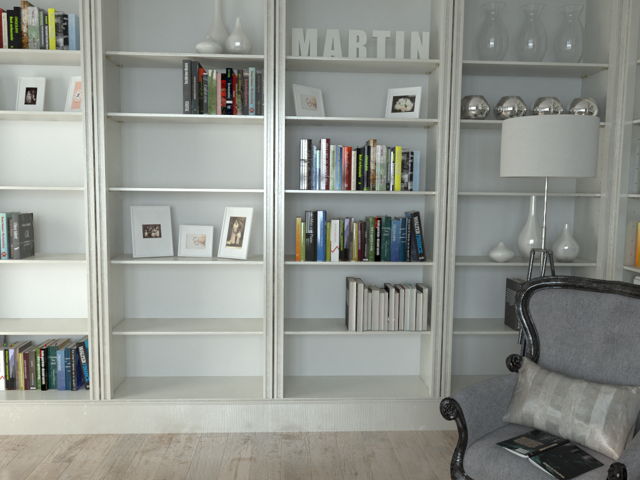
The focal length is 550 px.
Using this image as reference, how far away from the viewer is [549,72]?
10.9 feet

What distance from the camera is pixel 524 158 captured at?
2507 millimetres

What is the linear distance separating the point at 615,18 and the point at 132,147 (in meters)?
2.88

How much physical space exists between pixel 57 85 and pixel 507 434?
308 centimetres

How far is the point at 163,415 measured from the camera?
315 cm

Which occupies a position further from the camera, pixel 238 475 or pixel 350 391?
pixel 350 391

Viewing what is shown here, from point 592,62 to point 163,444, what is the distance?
3.34 meters

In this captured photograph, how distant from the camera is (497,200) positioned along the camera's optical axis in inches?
139

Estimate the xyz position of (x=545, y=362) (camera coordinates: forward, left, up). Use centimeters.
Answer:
(244, -99, -54)

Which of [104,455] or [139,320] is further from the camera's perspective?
[139,320]

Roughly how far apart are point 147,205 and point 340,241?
3.82ft

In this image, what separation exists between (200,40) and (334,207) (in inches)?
50.7

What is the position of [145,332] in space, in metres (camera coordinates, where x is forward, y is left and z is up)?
(3.15, 0.99, -0.52)

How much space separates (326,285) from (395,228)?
62 cm

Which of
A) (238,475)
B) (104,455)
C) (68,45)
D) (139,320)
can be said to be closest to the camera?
(238,475)

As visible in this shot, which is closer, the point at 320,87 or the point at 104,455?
the point at 104,455

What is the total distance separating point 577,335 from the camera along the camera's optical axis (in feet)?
7.76

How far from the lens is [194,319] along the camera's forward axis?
11.3 ft

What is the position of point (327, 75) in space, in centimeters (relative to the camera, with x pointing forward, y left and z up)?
(340, -5, 100)

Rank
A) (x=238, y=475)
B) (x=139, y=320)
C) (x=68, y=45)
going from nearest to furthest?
1. (x=238, y=475)
2. (x=68, y=45)
3. (x=139, y=320)

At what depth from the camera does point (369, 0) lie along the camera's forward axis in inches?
132

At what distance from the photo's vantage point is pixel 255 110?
3.09m

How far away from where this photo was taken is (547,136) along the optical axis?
244 cm
